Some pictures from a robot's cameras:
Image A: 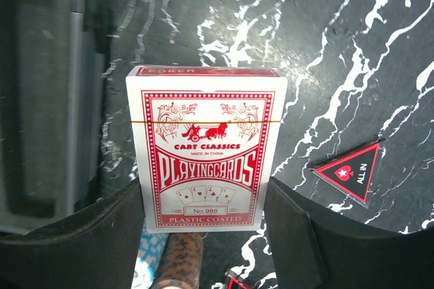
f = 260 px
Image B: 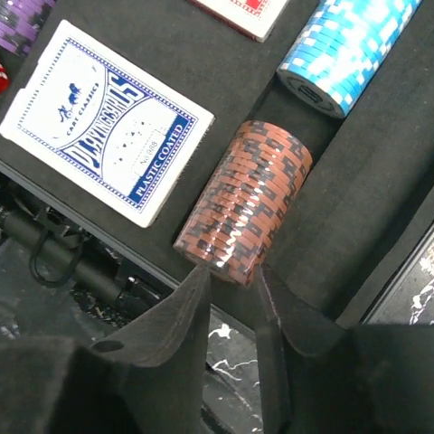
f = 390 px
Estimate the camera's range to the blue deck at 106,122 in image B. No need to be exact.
19 cm
